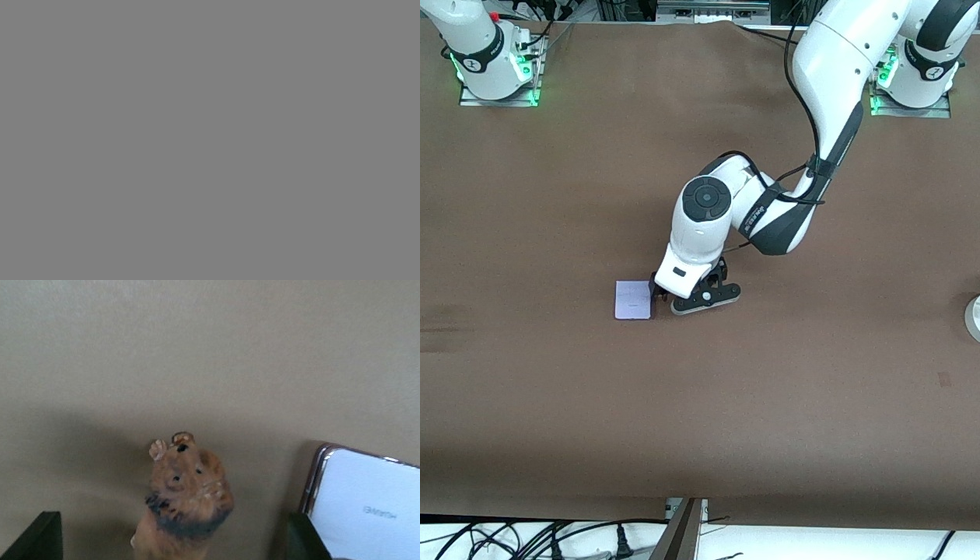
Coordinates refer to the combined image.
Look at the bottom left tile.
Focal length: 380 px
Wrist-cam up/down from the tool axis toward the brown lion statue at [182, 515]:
Up.
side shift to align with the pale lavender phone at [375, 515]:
Right 4 inches.
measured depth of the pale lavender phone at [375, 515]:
8 inches.
